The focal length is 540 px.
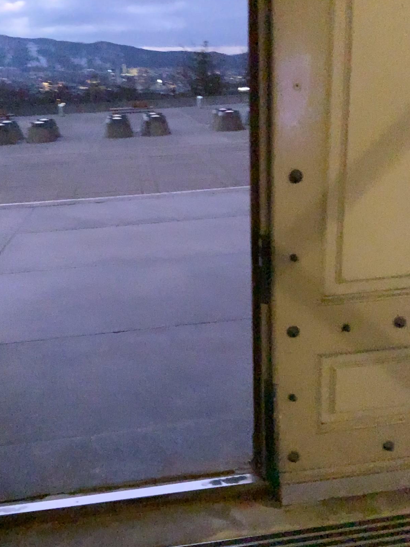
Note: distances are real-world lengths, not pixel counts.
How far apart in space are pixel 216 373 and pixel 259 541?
3.51 ft

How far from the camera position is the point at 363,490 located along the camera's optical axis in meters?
2.06

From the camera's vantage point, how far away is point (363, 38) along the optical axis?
1.54m

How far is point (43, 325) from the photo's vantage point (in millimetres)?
3558

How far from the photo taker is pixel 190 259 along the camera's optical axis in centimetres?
464

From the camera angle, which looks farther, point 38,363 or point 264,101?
point 38,363

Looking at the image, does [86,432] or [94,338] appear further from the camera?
[94,338]

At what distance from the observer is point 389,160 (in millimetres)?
1676

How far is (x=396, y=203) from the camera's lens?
1.73 meters

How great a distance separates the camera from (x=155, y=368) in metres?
2.96

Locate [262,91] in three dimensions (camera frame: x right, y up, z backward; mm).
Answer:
(173, 548, -1617)

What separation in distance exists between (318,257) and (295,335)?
0.93 feet

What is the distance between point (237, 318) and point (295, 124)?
2.06m

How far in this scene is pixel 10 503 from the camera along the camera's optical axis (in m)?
2.00

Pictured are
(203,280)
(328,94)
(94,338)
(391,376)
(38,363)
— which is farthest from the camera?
(203,280)

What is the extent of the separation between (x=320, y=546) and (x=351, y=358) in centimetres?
64

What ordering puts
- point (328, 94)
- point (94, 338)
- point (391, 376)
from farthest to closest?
point (94, 338) > point (391, 376) > point (328, 94)

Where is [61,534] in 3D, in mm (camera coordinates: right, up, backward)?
(-509, -923, -1921)

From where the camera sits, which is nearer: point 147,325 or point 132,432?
point 132,432

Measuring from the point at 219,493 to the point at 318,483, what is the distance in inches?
14.7

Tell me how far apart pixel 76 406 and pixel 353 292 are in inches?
59.3

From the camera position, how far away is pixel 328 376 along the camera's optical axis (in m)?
1.92

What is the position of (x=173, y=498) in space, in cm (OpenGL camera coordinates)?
(-12, -85, -204)
